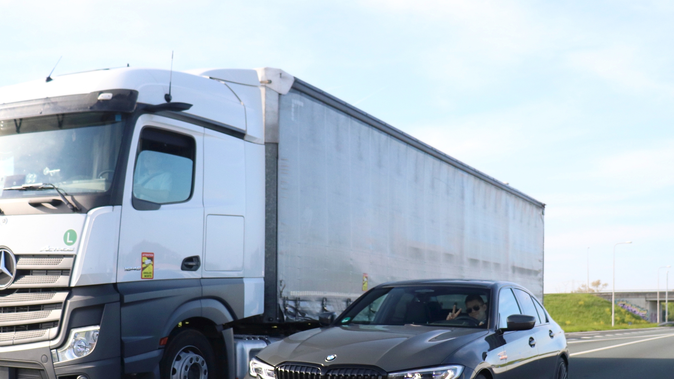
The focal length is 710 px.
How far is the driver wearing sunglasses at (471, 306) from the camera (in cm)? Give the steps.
Edge pixels: (446, 316), (486, 316)
Physical size ≈ 36.1 cm
Apparent size = 486 - 446 = 40 px
Depth = focal length * physical size / apparent size = 710 * 36.1 / 40 = 640.8 cm
